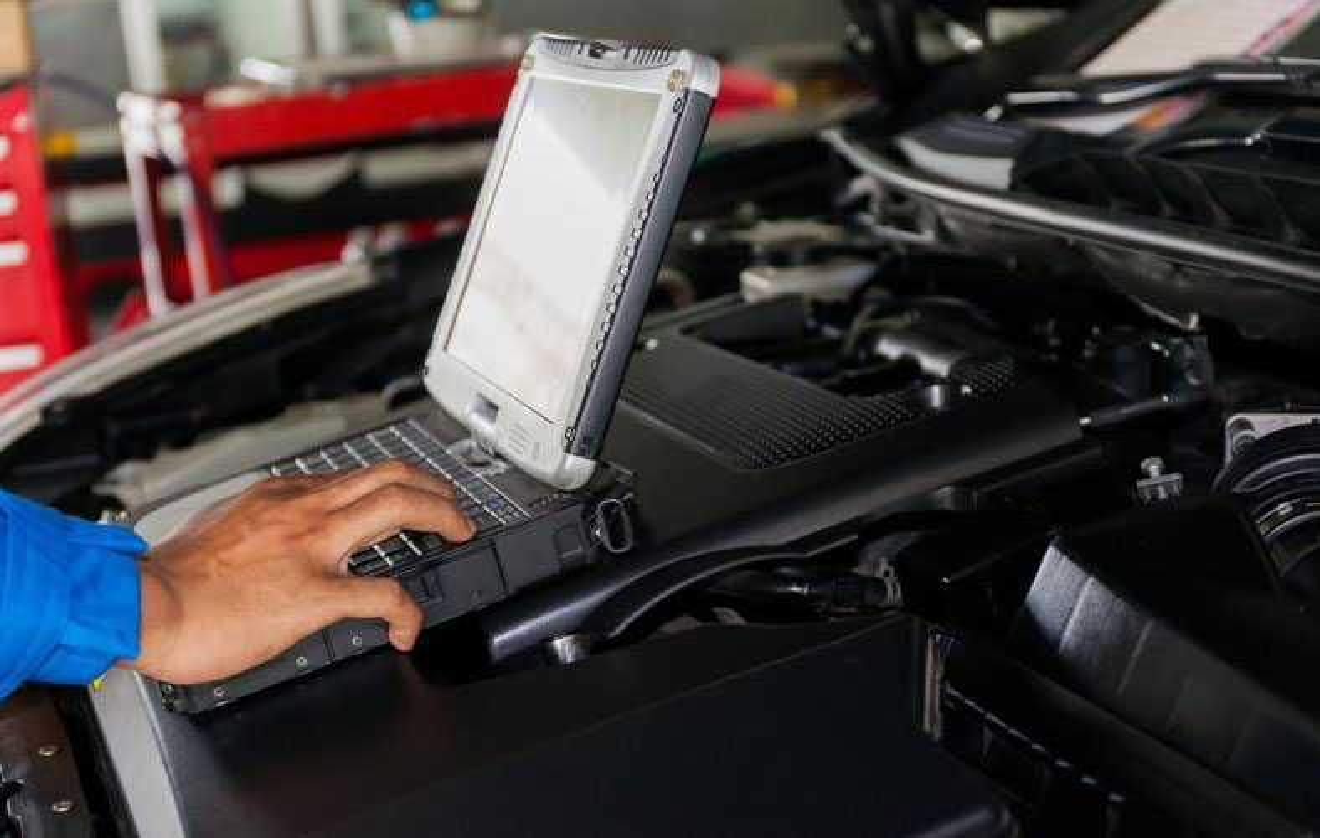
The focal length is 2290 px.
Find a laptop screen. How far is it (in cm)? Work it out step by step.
Location: (553, 240)
Edges: (510, 394), (597, 86)
Apparent size = sqrt((597 - 510)^2 + (394 - 86)^2) = 320 px
Physical size: about 15.4 cm
Depth = focal length * physical size / apparent size = 2290 * 15.4 / 320 = 110.2 cm
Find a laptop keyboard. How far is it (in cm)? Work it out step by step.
Location: (421, 456)
Edges: (277, 463), (525, 517)
Apparent size = sqrt((525 - 277)^2 + (517 - 463)^2) = 254 px
Physical size: about 12.5 cm
Depth = focal length * physical size / apparent size = 2290 * 12.5 / 254 = 112.7 cm
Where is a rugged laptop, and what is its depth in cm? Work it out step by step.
Location: (523, 344)
Edges: (216, 706), (669, 52)
Apparent size = sqrt((669 - 216)^2 + (706 - 52)^2) = 796 px
Physical size: about 36.9 cm
Depth = focal length * physical size / apparent size = 2290 * 36.9 / 796 = 106.2 cm
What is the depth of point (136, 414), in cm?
147.8
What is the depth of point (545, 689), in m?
0.956
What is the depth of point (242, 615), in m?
0.960
